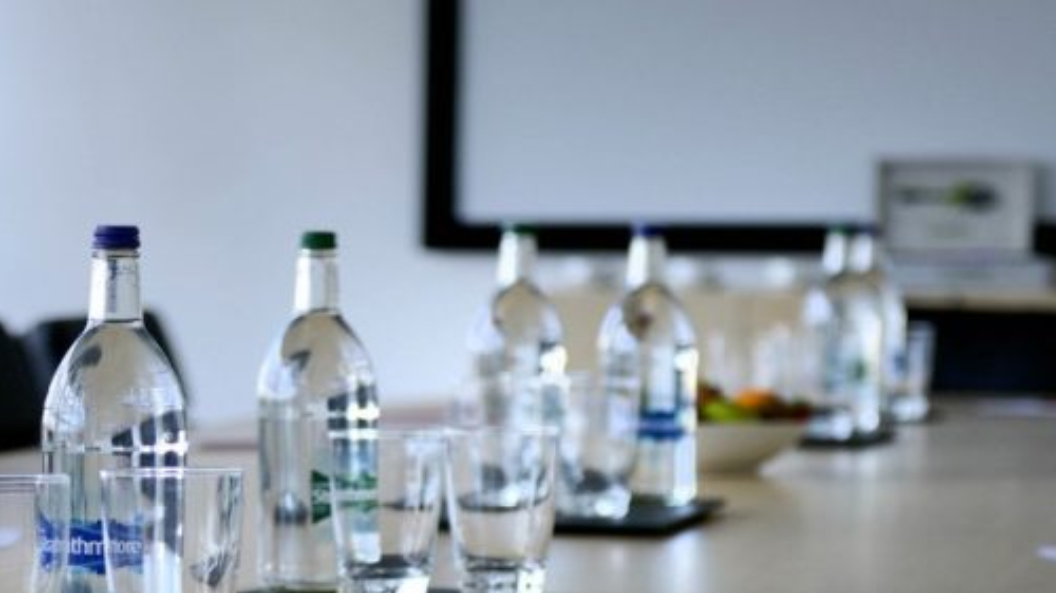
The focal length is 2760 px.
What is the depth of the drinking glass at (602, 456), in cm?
313.3
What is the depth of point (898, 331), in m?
5.41
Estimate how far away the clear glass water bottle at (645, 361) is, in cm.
344.9
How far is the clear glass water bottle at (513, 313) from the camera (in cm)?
393.9
